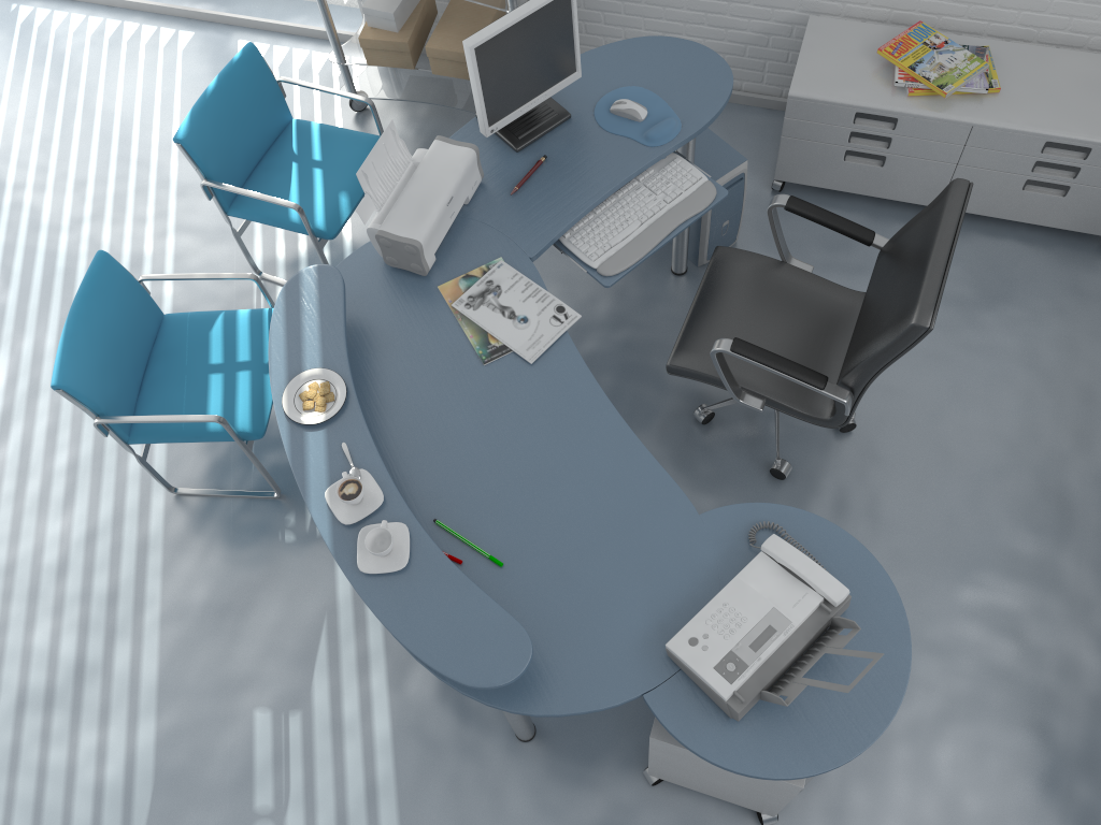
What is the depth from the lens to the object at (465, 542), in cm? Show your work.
Edge pixels: (434, 520), (503, 565)
Real size parallel to the image plane: about 19.7 cm
Apparent size = sqrt((503 - 434)^2 + (565 - 520)^2) = 82 px
Focal length: about 950 px
Depth = focal length * real size / apparent size = 950 * 19.7 / 82 = 228.2 cm
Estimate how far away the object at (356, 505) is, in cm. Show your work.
Edge pixels: (332, 512), (376, 481)
Real size parallel to the image plane: about 12.4 cm
Apparent size = sqrt((376 - 332)^2 + (512 - 481)^2) = 54 px
Depth = focal length * real size / apparent size = 950 * 12.4 / 54 = 218.1 cm
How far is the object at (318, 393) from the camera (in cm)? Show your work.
Edge pixels: (282, 397), (346, 397)
Real size parallel to the image plane: about 15.8 cm
Apparent size = 346 - 282 = 64 px
Depth = focal length * real size / apparent size = 950 * 15.8 / 64 = 234.5 cm
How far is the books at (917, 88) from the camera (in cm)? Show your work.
Edge pixels: (893, 81), (997, 78)
Real size parallel to the image plane: about 35.4 cm
Apparent size = sqrt((997 - 893)^2 + (81 - 78)^2) = 104 px
Depth = focal length * real size / apparent size = 950 * 35.4 / 104 = 323.4 cm
